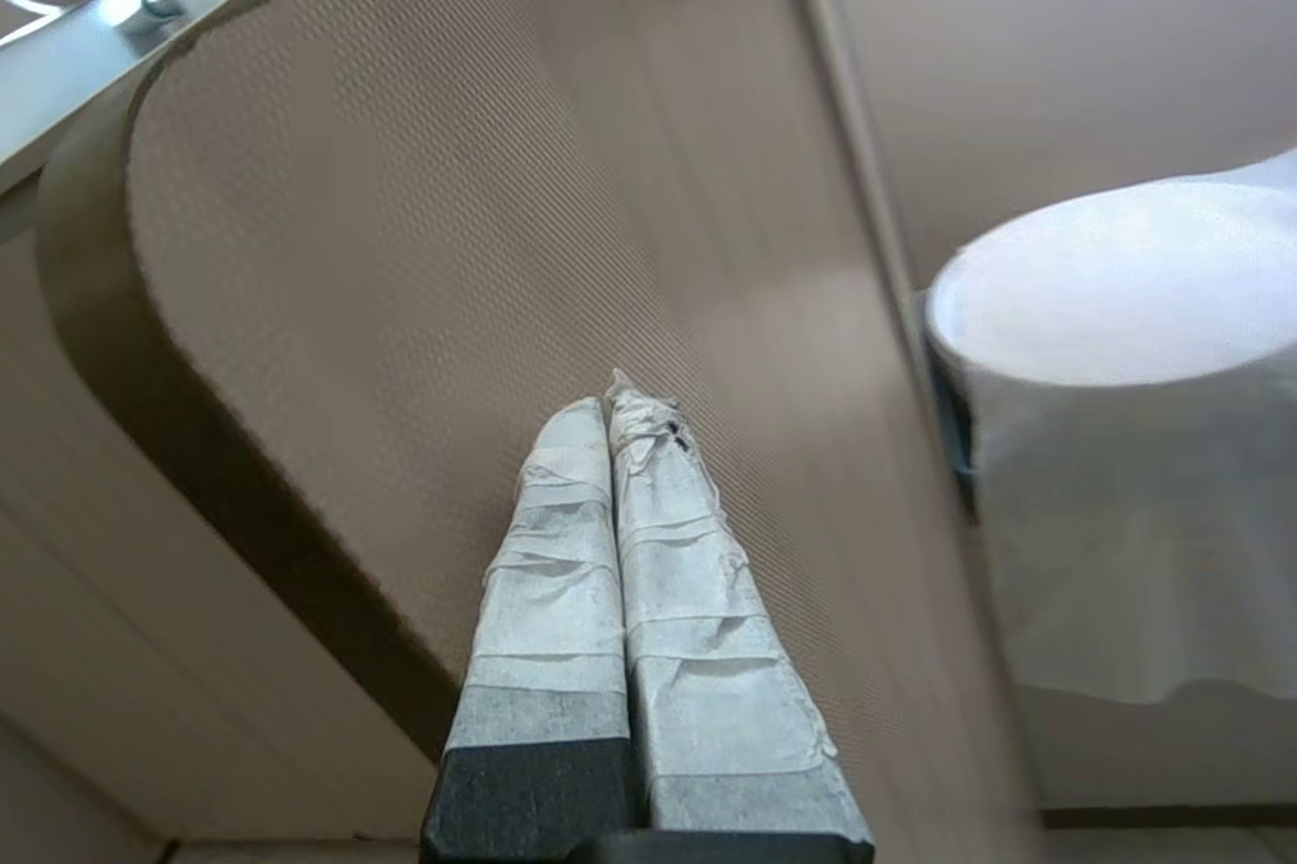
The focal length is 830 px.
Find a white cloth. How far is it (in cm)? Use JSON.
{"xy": [1141, 315], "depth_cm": 54.4}
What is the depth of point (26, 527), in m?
0.84
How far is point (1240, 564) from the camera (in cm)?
54.0
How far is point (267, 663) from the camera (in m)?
0.90
